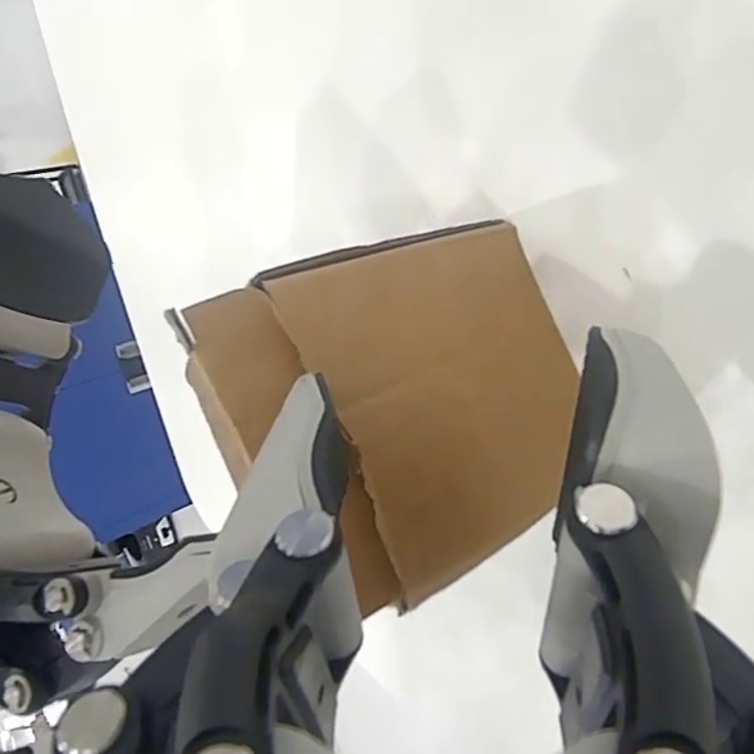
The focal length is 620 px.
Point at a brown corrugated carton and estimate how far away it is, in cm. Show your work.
Location: (433, 337)
Opposite edges: (329, 253), (468, 570)
Size in the image = sqrt((468 - 329)^2 + (570 - 253)^2) = 346 px
Physical size: about 8.1 cm
Distance = focal length * physical size / size in the image = 620 * 8.1 / 346 = 14.5 cm
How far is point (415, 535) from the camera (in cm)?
13.8
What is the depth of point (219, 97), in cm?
29.8
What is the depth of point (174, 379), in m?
0.505
